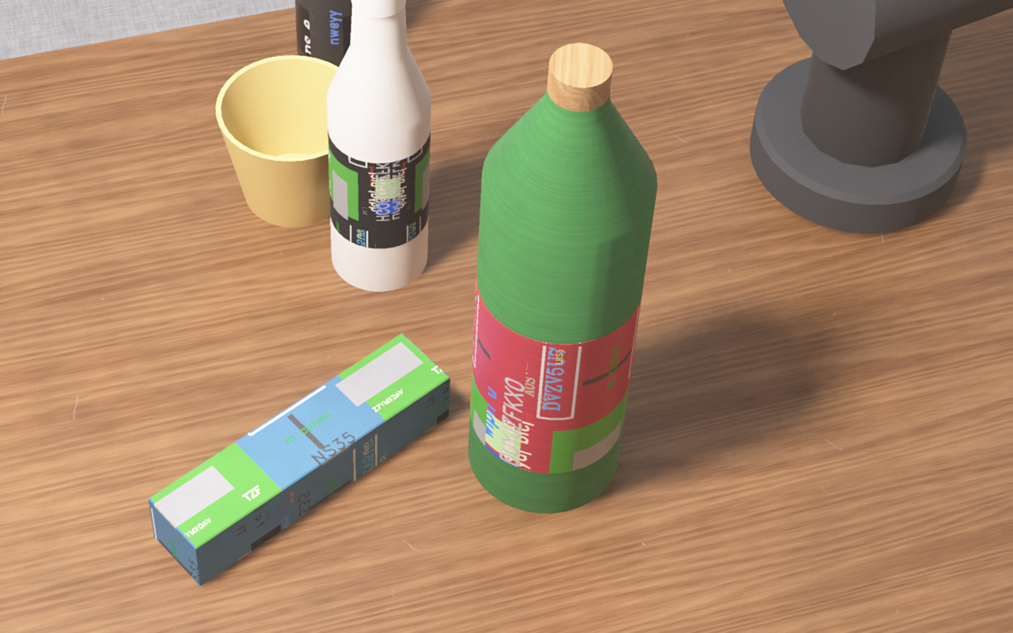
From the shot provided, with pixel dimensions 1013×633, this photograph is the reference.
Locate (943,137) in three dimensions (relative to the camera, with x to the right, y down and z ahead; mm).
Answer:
(281, -115, 1380)

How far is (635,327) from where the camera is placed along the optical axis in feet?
3.738

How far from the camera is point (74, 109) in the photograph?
4.627 feet

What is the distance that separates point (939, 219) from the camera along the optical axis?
1382 mm

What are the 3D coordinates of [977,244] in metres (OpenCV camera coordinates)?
(0.301, -0.046, 1.370)

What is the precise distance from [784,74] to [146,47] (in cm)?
42.9

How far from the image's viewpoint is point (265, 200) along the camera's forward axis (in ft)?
4.370

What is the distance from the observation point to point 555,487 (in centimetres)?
120.4

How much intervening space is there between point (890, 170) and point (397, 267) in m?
0.320

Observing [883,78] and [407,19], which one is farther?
[407,19]

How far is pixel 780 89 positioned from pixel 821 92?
0.065 metres

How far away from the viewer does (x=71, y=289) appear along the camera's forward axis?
1.313 metres

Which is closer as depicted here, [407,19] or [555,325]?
[555,325]

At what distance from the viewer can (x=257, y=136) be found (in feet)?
4.486

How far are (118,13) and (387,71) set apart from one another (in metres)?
1.382

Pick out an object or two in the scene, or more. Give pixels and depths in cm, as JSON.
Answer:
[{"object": "box", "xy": [299, 458], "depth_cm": 119.3}, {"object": "cup", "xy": [280, 126], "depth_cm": 137.3}]

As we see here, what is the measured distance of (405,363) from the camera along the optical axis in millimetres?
1239
